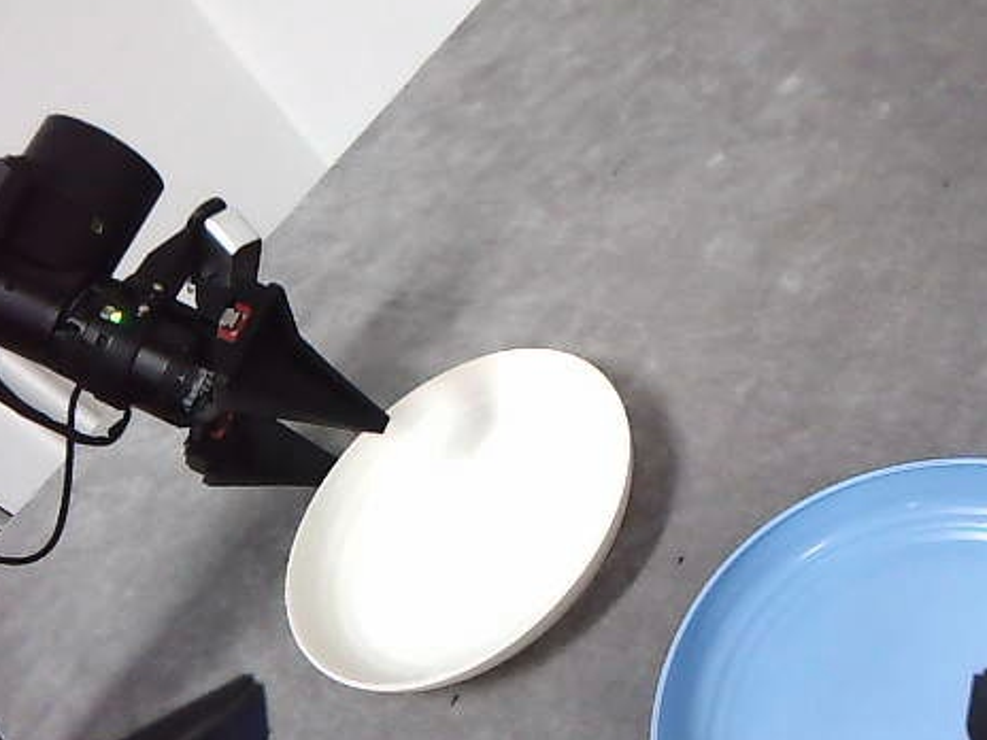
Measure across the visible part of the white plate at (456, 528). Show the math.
True size ~ 19.2 cm
Opposite edges: (309, 658), (614, 390)
Size in pixels = sqrt((614 - 309)**2 + (658 - 390)**2) = 406 px
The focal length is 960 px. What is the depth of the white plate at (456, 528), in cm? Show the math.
Depth = focal length * true size / size in pixels = 960 * 19.2 / 406 = 45.4 cm
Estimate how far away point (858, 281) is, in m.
0.47
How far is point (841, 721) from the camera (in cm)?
34.1
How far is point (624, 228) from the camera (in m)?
0.59
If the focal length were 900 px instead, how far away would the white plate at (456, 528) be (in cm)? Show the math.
Depth = focal length * true size / size in pixels = 900 * 19.2 / 406 = 42.6 cm
